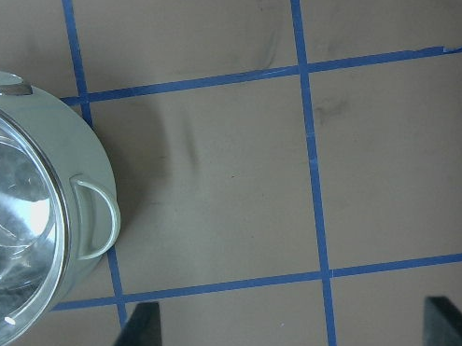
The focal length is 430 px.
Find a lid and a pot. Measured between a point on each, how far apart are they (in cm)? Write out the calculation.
Lid: at (10, 215), depth ≈ 44.0 cm
Pot: at (37, 214), depth ≈ 44.2 cm
Offset in the image plane ≈ 2.7 cm
Depth offset = 44.2 − 44.0 = 0.2 cm
Straight-line distance = √(offset in the image plane² + depth offset²) = √(2.7² + 0.2²) = 2.7 cm
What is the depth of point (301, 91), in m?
0.473
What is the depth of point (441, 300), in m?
0.139
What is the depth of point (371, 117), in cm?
47.7
